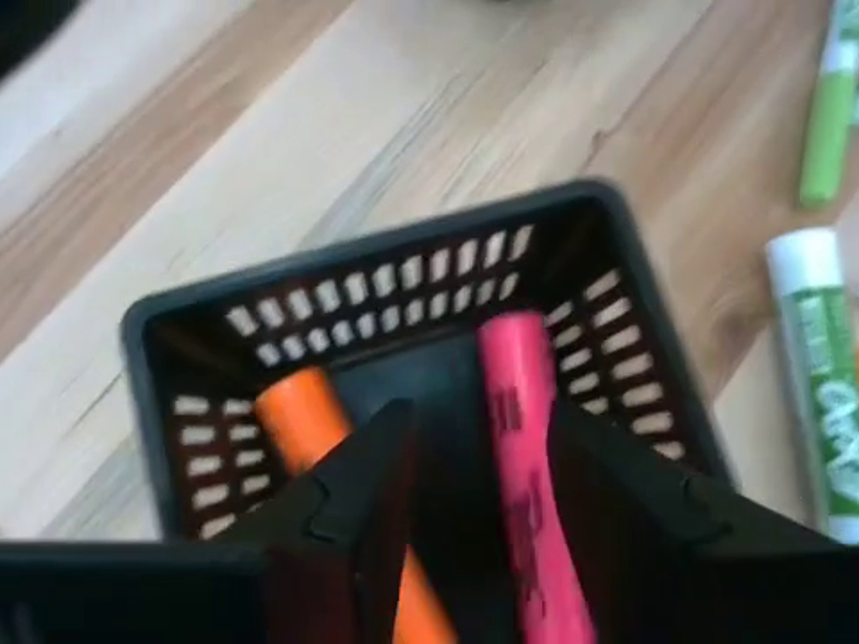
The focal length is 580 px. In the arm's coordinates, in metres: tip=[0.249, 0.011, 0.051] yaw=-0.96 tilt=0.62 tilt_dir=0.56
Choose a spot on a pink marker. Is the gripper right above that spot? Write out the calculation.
Pink marker: pixel (521, 469)
Spot straight below the gripper: (460, 450)
Offset right in the picture ≈ 0.013 m
Offset up in the picture ≈ -0.006 m
Picture right, in the arm's axes = (cos(yaw), sin(yaw)) = (cos(-0.96), sin(-0.96)) = (0.574, -0.819)
Picture up, in the arm's axes = (-sin(yaw), cos(yaw)) = (0.819, 0.574)
Move = offset right * picture right + offset up * picture up = 0.013 * (0.574, -0.819) + (-0.006) * (0.819, 0.574) = (0.003, -0.014) m
Goal = tip + move = (0.249, 0.011) + (0.003, -0.014) = (0.252, -0.003) m
Distance to move = sqrt(0.003^2 + (-0.014)^2) = 0.014 m
Lined up (within 0.02 m)? 0.014 < 0.02, so yes
